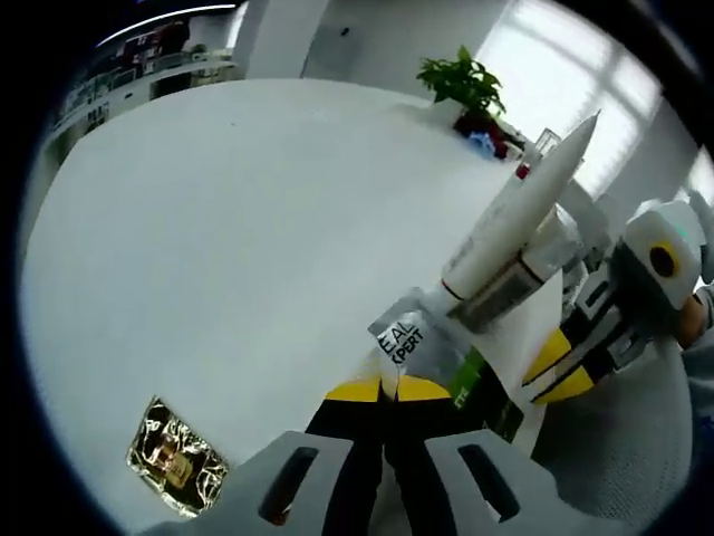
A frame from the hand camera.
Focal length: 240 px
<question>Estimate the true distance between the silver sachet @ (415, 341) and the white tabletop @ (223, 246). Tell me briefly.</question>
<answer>Best guess: 16.3cm.</answer>
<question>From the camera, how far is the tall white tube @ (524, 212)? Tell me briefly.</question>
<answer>Looks like 10.9cm.</answer>
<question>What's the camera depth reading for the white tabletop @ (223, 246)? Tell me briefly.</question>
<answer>I'd estimate 16.0cm.</answer>
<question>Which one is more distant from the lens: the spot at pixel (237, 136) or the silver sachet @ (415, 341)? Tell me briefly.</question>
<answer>That would be the spot at pixel (237, 136).</answer>
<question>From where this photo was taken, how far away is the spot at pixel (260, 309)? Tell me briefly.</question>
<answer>The spot at pixel (260, 309) sits about 14.4cm away.</answer>
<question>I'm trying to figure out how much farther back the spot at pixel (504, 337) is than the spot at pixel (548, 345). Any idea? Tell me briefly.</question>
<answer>Something like 7.2cm.</answer>
